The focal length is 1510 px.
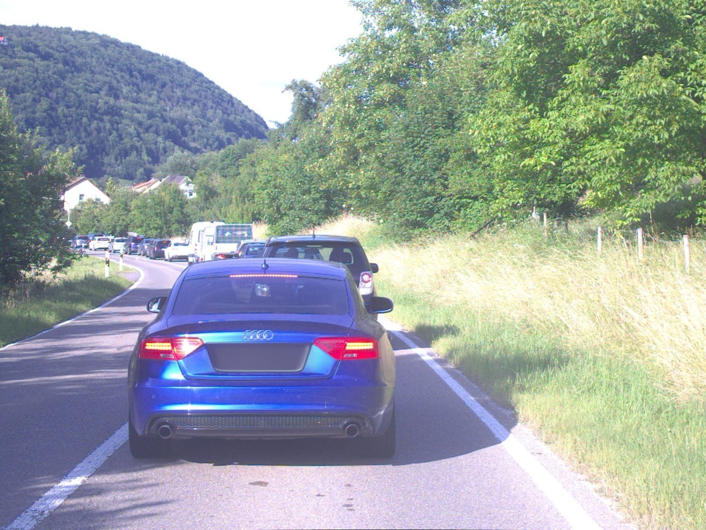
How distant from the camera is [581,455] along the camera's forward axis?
34.5 feet

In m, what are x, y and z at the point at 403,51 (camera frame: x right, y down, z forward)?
(2.19, -9.07, 64.86)

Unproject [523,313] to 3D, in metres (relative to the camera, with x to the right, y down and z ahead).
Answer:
(2.89, 0.82, 25.47)

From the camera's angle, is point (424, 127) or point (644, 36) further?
point (424, 127)

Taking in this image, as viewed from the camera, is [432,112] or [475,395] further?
[432,112]

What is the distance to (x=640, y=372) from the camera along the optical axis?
15.2m

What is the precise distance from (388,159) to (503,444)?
52338mm

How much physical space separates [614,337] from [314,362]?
383 inches

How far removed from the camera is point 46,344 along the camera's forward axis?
22.3 m

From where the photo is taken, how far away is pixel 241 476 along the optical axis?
32.0 ft

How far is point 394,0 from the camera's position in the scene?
222ft

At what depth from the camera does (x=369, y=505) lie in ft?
28.8

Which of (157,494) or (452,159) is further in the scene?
(452,159)

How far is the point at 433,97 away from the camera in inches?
2250

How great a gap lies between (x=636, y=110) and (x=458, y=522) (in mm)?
22134

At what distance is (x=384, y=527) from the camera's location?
26.6ft

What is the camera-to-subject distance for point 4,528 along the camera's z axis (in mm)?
7983

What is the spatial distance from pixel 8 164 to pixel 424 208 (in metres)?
27.4

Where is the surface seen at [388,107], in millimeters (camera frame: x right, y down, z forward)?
(1566, -6754, 65478)

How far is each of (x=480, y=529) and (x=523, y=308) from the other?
17799 millimetres

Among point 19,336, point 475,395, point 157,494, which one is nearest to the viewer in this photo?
point 157,494

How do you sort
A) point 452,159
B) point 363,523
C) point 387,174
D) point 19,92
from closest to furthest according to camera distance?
point 363,523, point 19,92, point 452,159, point 387,174

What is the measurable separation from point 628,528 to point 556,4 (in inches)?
923
